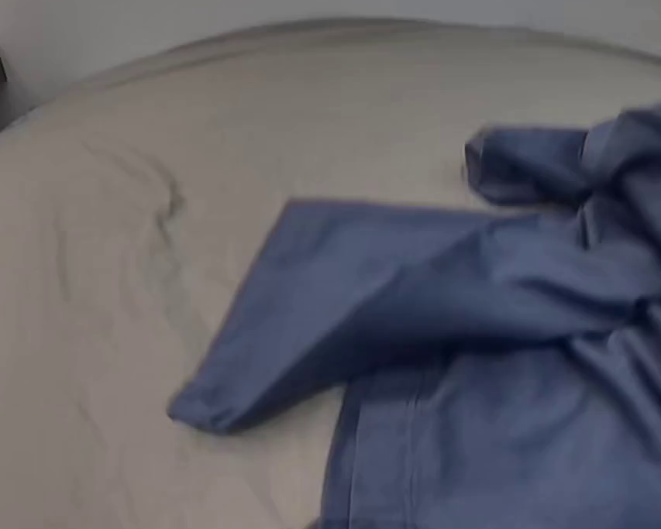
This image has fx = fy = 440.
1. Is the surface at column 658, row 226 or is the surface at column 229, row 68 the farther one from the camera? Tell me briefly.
The surface at column 229, row 68 is more distant.
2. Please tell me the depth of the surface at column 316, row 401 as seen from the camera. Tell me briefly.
About 17 centimetres from the camera.
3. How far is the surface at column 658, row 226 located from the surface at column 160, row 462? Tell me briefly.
About 24 centimetres apart.
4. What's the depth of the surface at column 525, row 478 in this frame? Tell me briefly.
The surface at column 525, row 478 sits about 12 centimetres away.
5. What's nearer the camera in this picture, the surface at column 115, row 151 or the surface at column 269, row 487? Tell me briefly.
The nearer one is the surface at column 269, row 487.
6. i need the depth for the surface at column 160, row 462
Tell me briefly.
I'd say 15 centimetres.
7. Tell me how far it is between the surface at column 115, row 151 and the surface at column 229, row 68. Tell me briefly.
Best guess: 36 centimetres.
